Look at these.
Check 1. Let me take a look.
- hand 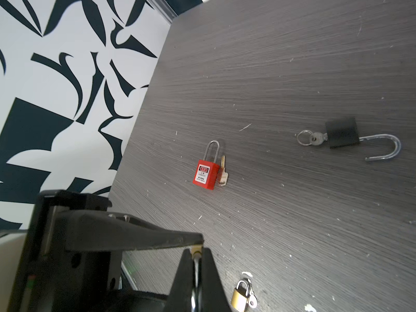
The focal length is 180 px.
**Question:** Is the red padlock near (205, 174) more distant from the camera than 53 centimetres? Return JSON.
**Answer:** {"value": false}

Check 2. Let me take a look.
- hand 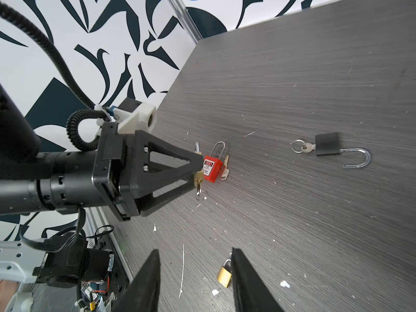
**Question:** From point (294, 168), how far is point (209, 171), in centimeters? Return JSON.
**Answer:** {"value_cm": 15.5}

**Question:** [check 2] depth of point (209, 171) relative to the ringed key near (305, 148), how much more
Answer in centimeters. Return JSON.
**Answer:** {"value_cm": 6.5}

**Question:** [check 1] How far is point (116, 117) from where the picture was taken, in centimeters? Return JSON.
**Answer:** {"value_cm": 61.7}

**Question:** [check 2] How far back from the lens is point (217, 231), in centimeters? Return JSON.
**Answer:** {"value_cm": 31.5}

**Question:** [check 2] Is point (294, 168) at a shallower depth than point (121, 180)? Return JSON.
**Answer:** {"value": false}

